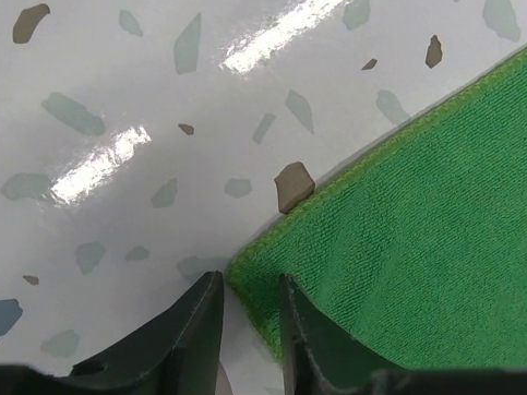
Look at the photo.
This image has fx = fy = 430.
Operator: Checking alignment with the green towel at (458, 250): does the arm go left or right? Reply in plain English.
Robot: With the gripper as reference, the green towel at (458, 250) sits to the right.
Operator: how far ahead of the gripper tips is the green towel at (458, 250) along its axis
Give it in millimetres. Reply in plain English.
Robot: Along where the gripper points, the separation between its tips and the green towel at (458, 250) is 16 mm.
